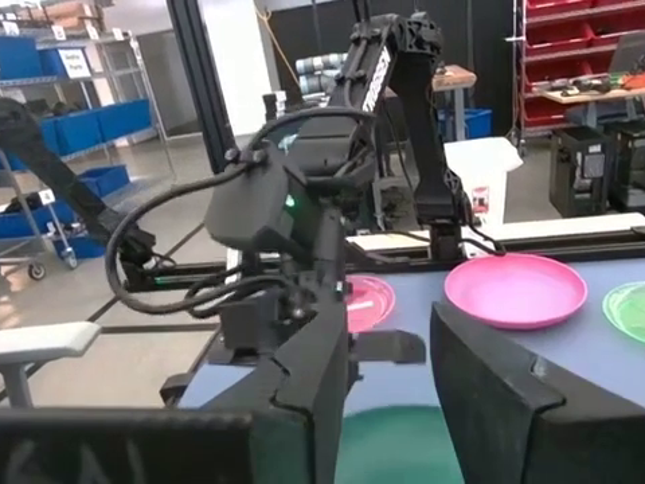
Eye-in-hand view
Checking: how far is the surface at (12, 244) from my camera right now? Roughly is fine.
About 10 feet
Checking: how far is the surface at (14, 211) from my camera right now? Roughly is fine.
About 11 feet
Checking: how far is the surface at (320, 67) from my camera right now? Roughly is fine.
About 8 feet
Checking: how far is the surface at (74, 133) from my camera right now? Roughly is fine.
About 11 feet
